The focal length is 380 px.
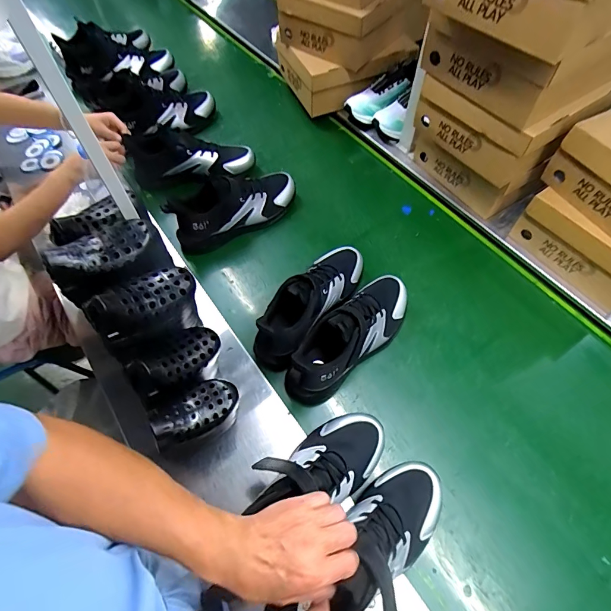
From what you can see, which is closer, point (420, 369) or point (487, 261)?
point (420, 369)

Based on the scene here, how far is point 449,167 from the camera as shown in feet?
2.726

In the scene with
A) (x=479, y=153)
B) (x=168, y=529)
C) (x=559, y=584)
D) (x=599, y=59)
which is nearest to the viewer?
(x=168, y=529)

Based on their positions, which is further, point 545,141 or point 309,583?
point 545,141

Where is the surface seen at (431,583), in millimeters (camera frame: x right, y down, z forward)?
(175, 389, 528)

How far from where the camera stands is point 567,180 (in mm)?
668

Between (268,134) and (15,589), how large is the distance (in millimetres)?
1036

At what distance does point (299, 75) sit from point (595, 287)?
833mm

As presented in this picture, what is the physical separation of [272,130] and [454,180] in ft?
1.674

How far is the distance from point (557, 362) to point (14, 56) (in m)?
1.552

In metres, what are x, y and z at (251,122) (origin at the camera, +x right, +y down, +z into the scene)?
(-0.152, -0.517, 1.069)

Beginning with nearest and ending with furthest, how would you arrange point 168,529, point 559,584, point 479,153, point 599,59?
point 168,529 → point 559,584 → point 599,59 → point 479,153

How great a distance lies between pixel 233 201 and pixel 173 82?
550 millimetres

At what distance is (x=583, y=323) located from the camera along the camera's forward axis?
73.8 cm

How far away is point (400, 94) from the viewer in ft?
3.066

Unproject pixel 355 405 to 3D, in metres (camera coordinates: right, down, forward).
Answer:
(0.087, 0.173, 0.653)

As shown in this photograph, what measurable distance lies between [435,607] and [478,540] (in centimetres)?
10.7

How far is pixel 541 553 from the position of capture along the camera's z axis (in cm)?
53.8

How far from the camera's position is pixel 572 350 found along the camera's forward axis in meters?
0.697

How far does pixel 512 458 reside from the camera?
598mm

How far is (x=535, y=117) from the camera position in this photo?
1.951 feet

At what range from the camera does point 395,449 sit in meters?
0.619

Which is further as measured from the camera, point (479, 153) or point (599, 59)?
point (479, 153)
